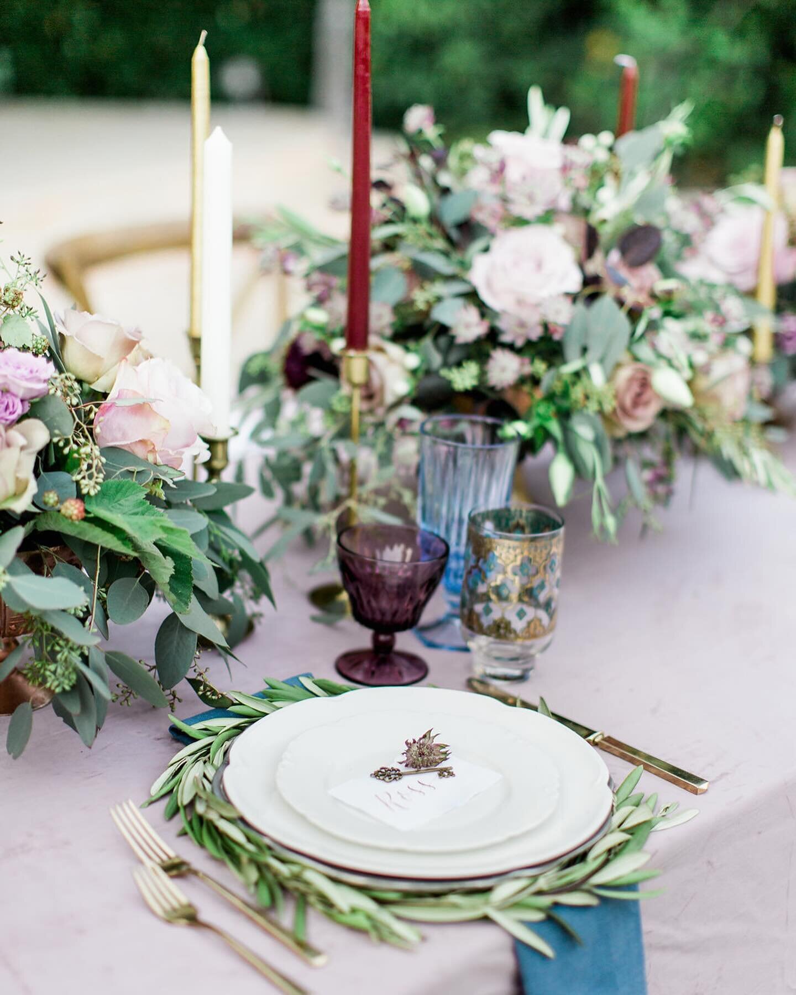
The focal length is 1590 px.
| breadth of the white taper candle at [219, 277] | 0.02 m |
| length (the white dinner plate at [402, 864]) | 0.26 m |
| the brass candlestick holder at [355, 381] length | 0.24 m |
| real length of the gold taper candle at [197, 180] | 0.28 m |
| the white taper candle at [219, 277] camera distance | 1.29 m |
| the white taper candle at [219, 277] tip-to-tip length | 0.25 m |
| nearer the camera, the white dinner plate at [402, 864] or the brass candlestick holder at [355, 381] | the white dinner plate |
